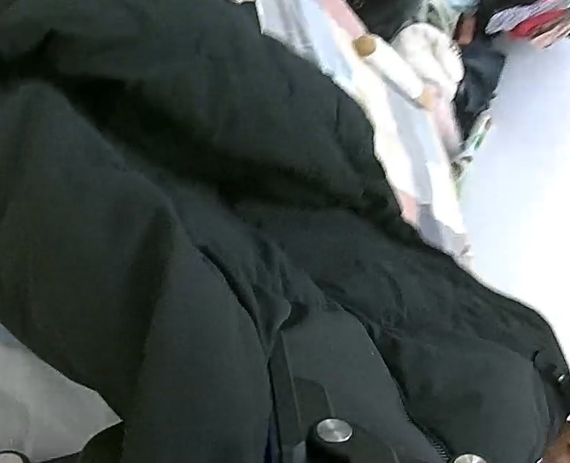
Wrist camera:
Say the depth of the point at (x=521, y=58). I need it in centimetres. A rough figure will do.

214

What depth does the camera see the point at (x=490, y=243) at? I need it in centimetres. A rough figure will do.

206

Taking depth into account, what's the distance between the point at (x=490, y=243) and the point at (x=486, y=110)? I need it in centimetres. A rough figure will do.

73

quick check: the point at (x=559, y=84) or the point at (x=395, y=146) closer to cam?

point at (x=395, y=146)

